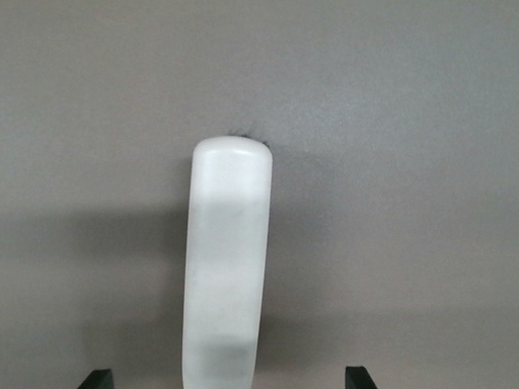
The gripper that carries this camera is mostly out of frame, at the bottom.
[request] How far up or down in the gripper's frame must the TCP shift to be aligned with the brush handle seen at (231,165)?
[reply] 8.8 cm up.
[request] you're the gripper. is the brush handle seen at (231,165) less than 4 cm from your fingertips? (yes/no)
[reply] No.
